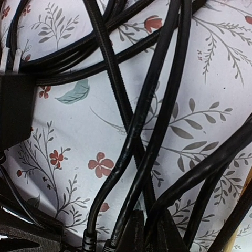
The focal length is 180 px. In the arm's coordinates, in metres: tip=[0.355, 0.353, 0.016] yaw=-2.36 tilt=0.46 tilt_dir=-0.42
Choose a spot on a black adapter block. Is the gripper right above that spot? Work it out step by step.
Black adapter block: at (6, 107)
Where the gripper would land: (151, 216)
Offset right in the image ~ -0.089 m
Offset up in the image ~ 0.065 m
Image right, in the arm's axes = (cos(yaw), sin(yaw)) = (cos(-2.36), sin(-2.36)) = (-0.710, -0.704)
Image up, in the arm's axes = (-sin(yaw), cos(yaw)) = (0.704, -0.710)
Move = offset right * image right + offset up * image up = -0.089 * (-0.710, -0.704) + 0.065 * (0.704, -0.710) = (0.109, 0.017) m
Goal = tip + move = (0.355, 0.353) + (0.109, 0.017) = (0.464, 0.370) m
Length of the move = sqrt(0.109**2 + 0.017**2) = 0.110 m
Lined up (within 0.02 m)? 0.110 >= 0.02, so no
